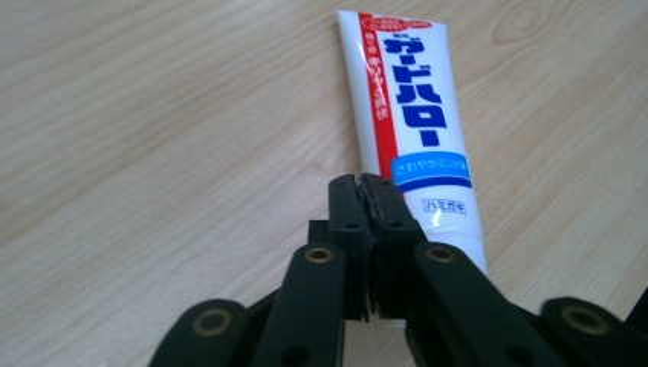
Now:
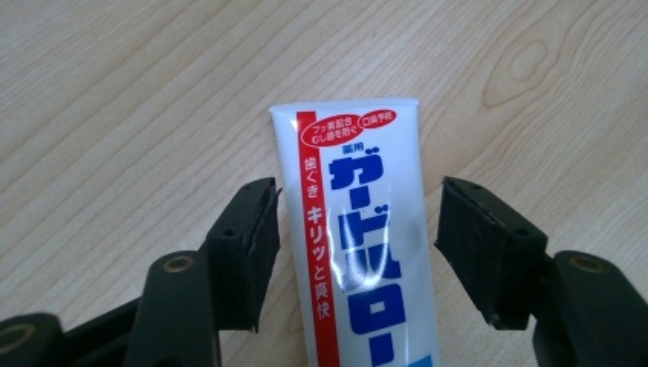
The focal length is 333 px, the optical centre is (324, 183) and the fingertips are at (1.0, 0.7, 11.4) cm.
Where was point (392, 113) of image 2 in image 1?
[428, 24]
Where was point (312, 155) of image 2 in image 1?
[371, 33]
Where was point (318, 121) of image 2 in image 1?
[374, 18]
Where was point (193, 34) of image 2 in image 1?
out of view
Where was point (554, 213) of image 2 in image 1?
[550, 119]
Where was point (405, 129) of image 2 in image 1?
[438, 34]
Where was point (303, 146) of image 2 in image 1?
[363, 27]
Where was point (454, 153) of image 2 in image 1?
[473, 67]
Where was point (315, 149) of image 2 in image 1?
[372, 30]
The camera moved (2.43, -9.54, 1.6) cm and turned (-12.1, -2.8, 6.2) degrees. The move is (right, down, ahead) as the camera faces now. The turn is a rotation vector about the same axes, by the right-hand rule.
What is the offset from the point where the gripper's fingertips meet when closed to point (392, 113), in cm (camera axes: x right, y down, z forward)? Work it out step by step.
Match in image 1: (428, 24)
Lens distortion: small
Without the rotation = (428, 24) rotated by (12.1, 2.8, -6.2) degrees = (438, -91)
Shift in y = -91 - 113 = -204 px
Pixels from centre = -91 - 183 = -274 px
Depth = (focal length * move down - pixels from centre * move ahead) / shift = (333 * (-9.54) - (-274) * 1.6) / (-204) = (-3176.82 - (-438.4)) / (-204) = -2738.42 / (-204) = 13.4 cm
Right of the camera = (x - centre x) * depth / focal length = (392 - 324) * 13.4 / 333 = 2.7 cm
Down from the camera = (y - centre y) * depth / focal length = (113 - 183) * 13.4 / 333 = -2.8 cm
From the fingertips = (right, down, depth) - fingertips = (2.7, -2.8, 13.4) - (1.0, 0.7, 11.4) = (1.7, -3.5, 2.0) cm
Between the fingers? no
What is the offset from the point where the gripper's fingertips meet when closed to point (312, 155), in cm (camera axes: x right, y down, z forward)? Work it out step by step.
Match in image 1: (371, 33)
Lens distortion: small
Without the rotation = (371, 33) rotated by (12.1, 2.8, -6.2) degrees = (372, -70)
Shift in y = -70 - 155 = -225 px
Pixels from centre = -70 - 183 = -253 px
Depth = (focal length * move down - pixels from centre * move ahead) / shift = (333 * (-9.54) - (-253) * 1.6) / (-225) = (-3176.82 - (-404.8)) / (-225) = -2772.02 / (-225) = 12.3 cm
Right of the camera = (x - centre x) * depth / focal length = (312 - 324) * 12.3 / 333 = -0.4 cm
Down from the camera = (y - centre y) * depth / focal length = (155 - 183) * 12.3 / 333 = -1.0 cm
From the fingertips = (right, down, depth) - fingertips = (-0.4, -1.0, 12.3) - (1.0, 0.7, 11.4) = (-1.4, -1.7, 0.9) cm
Between the fingers? no
